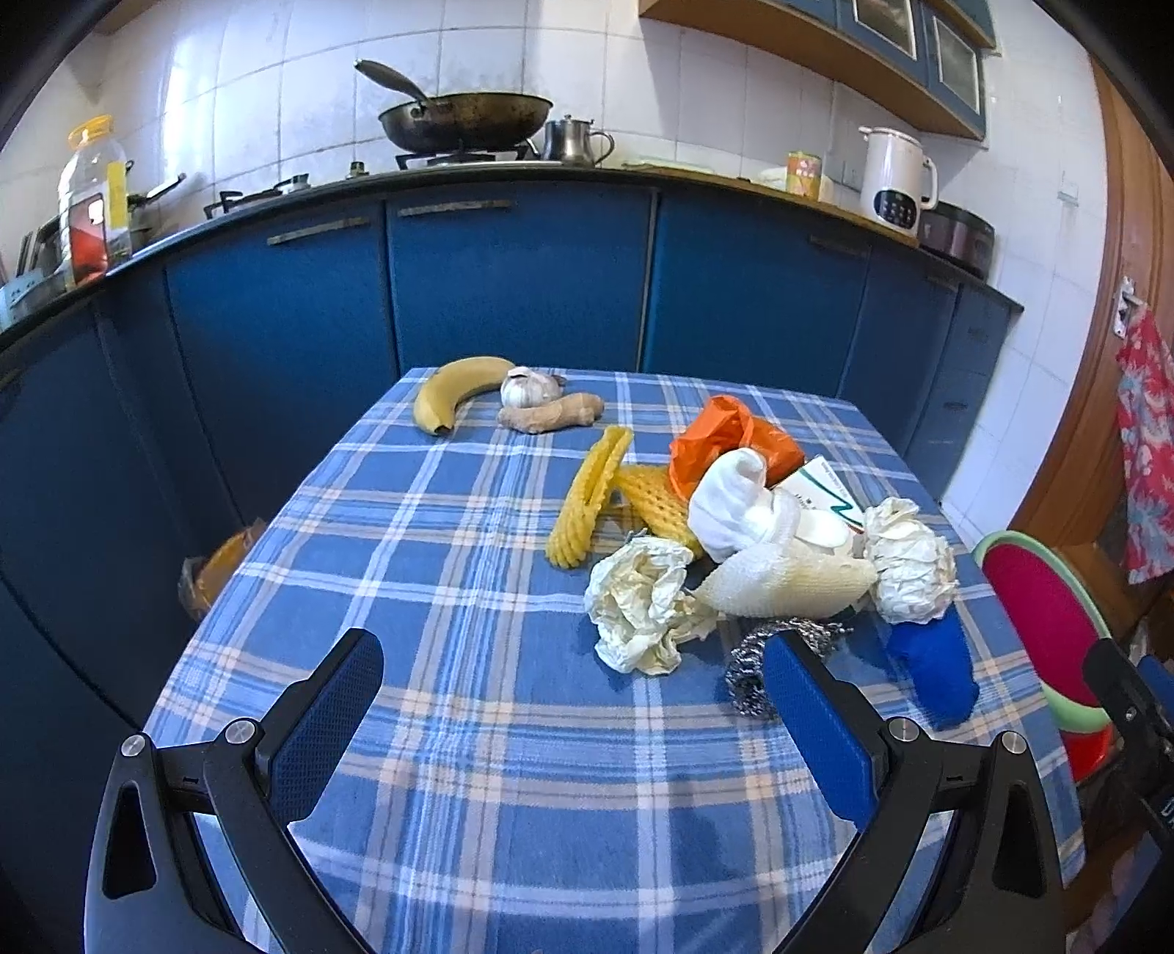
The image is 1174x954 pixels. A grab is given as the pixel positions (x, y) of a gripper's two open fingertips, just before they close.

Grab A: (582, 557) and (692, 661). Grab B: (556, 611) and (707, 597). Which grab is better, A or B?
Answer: A

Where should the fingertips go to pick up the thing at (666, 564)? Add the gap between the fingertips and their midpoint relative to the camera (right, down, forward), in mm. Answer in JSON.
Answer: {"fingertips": [[597, 555], [680, 663]], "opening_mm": 71, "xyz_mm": [26, 46, 197]}

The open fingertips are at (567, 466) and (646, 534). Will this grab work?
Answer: Yes

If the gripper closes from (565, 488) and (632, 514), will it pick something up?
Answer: Yes

